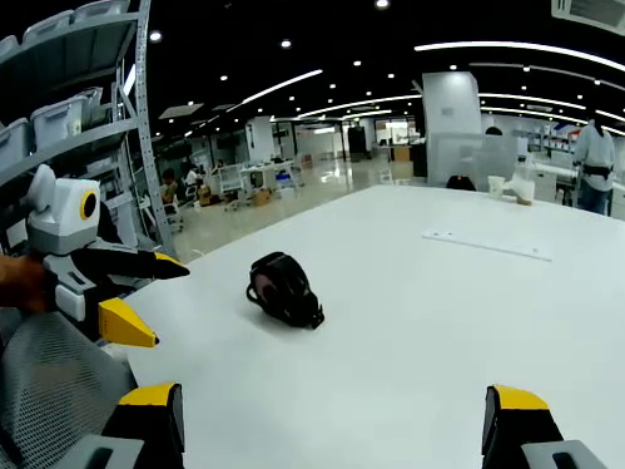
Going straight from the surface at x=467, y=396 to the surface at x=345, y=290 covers 242 millimetres.
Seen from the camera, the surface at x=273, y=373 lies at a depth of 252 millimetres.
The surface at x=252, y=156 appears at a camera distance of 5611 millimetres.
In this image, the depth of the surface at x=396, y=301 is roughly 341 millimetres.
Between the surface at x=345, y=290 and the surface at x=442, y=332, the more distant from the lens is the surface at x=345, y=290.
